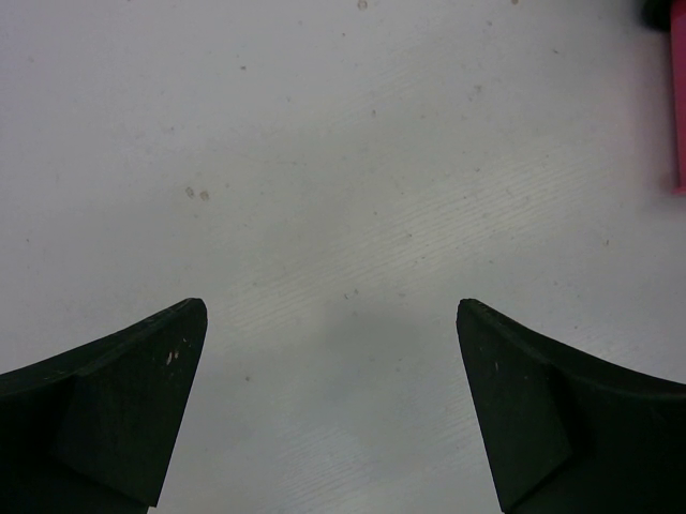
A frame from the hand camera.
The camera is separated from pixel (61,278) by 30.1 cm.
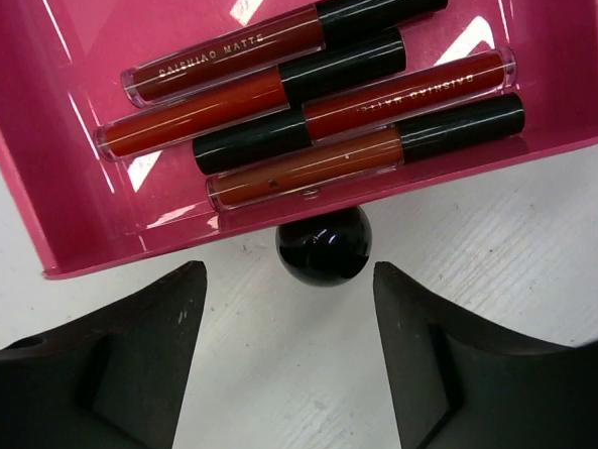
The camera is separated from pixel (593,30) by 10.1 cm.
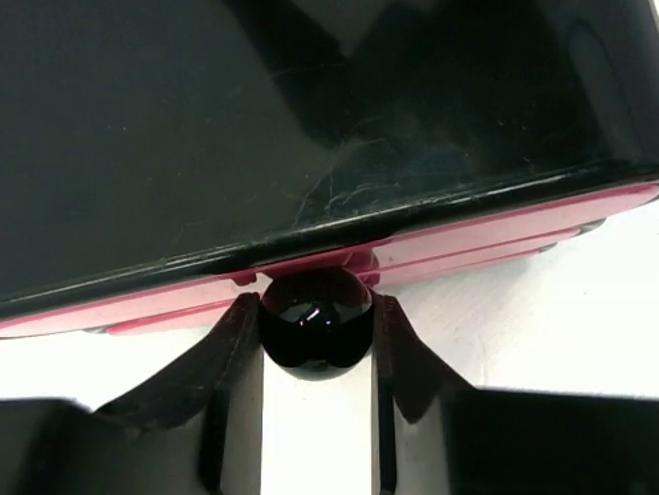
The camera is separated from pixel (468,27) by 10.7 cm.
